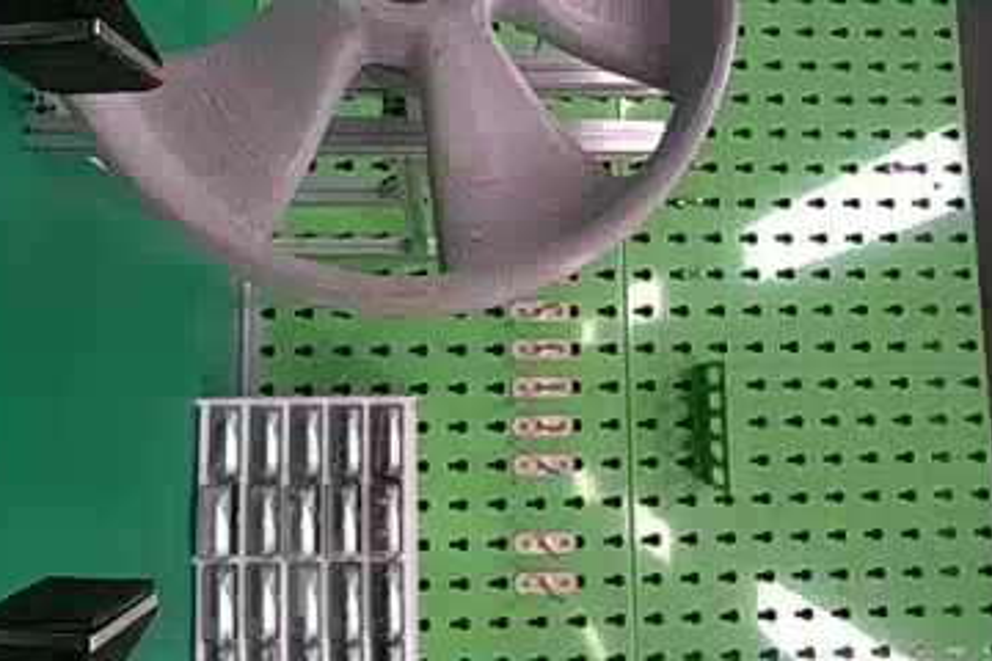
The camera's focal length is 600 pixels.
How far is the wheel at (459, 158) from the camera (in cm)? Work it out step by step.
Real span: about 23.3 cm
Edges: (106, 158), (690, 158)
Span in pixels = 690 - 106 = 584 px
Depth = focal length * real span / span in pixels = 600 * 23.3 / 584 = 23.9 cm
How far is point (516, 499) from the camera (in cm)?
76.6
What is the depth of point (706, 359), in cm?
79.1
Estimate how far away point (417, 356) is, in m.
0.779
